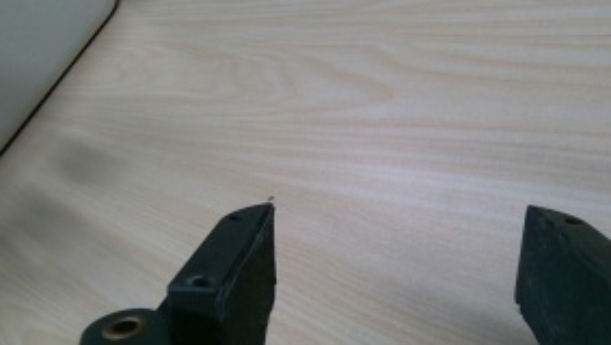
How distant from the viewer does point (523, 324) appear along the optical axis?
12.3 centimetres

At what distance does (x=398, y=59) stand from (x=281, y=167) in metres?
0.071

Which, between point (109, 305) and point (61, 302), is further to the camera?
point (61, 302)

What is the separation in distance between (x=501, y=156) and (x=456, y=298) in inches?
2.05

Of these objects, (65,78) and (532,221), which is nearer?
(532,221)

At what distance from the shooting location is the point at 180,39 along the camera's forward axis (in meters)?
0.350

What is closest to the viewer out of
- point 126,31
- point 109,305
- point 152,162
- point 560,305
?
point 560,305

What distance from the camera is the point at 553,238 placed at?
0.080m

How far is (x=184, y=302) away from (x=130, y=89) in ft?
1.019

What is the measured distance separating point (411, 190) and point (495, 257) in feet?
0.136

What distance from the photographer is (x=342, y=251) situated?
171 mm

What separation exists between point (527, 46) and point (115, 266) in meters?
0.216

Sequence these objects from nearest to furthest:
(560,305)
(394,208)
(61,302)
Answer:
(560,305) < (394,208) < (61,302)

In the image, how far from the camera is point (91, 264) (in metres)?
0.257

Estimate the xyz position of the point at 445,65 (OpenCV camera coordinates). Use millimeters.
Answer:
(58, -44, 192)

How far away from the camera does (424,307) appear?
14.2cm

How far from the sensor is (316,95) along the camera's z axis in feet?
0.751

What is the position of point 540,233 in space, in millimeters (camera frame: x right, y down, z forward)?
(45, 12, 85)

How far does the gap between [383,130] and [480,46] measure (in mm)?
52

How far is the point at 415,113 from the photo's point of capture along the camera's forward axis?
0.615 ft

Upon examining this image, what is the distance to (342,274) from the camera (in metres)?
0.165

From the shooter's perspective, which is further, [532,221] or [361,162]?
[361,162]

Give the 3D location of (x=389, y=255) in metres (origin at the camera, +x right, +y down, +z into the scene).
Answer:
(0.029, 0.029, 0.158)
